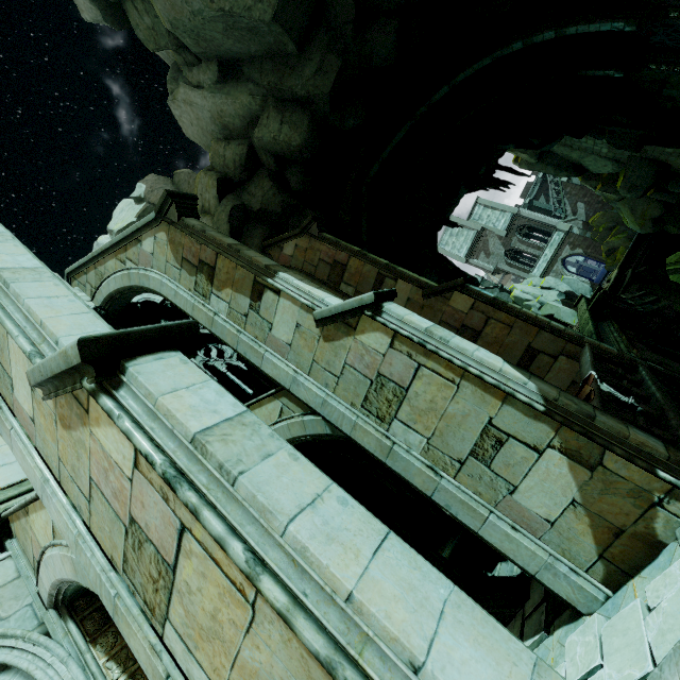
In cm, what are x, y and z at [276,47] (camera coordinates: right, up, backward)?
(-205, 951, -1105)

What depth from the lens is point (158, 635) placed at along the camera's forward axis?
9.31ft

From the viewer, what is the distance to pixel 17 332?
11.0ft

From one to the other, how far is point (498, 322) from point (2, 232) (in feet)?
36.1

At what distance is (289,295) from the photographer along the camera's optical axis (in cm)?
695

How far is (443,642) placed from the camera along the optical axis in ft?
5.14

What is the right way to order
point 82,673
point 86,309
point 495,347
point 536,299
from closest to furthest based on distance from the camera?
point 86,309
point 82,673
point 495,347
point 536,299

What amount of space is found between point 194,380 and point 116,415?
55 cm

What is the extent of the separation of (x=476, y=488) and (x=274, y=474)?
4577 mm

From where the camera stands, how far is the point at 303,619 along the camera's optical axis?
5.31 ft

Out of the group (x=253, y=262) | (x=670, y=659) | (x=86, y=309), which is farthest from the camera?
(x=253, y=262)

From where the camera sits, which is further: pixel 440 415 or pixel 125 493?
pixel 440 415

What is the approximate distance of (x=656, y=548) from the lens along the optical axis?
14.2 feet

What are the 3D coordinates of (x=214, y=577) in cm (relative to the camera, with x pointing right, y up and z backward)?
(-79, -148, -212)

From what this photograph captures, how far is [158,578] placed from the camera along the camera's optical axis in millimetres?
2625

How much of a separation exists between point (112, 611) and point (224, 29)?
47.2 feet

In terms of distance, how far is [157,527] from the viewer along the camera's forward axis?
246cm

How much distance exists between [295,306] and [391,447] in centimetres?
330

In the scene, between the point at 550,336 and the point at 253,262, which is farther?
the point at 550,336

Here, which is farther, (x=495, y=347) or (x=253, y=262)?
(x=495, y=347)

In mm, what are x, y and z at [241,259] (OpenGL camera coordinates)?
(-2198, 1794, -7605)

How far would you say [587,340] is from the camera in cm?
921

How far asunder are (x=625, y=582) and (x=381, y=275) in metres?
9.63
